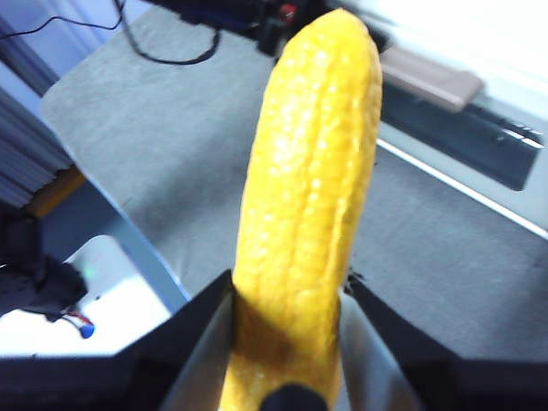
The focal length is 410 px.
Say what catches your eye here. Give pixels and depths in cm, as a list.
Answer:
- yellow corn (312,167): 10.1 cm
- oven (497,140): 31.8 cm

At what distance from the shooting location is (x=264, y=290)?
108 millimetres

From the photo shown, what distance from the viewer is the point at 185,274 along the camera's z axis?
0.479 meters

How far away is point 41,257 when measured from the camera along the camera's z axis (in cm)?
42.5

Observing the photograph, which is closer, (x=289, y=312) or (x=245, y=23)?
(x=289, y=312)

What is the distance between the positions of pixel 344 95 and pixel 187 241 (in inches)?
16.64

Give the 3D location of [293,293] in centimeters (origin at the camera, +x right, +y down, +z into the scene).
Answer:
(0.5, 2.3, 10.4)

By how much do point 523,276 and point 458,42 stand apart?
0.234m

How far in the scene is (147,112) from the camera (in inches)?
24.66

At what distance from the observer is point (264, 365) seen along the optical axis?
0.097 m

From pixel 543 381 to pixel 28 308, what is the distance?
50.2cm

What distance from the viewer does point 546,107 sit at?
257 millimetres

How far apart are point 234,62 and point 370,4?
0.357 metres

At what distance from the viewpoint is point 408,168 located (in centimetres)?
46.1

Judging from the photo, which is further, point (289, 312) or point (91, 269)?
point (91, 269)

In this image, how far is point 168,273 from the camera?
0.492m

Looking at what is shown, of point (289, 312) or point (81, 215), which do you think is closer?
point (289, 312)

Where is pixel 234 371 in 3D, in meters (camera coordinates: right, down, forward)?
(-0.006, 0.026, 0.064)
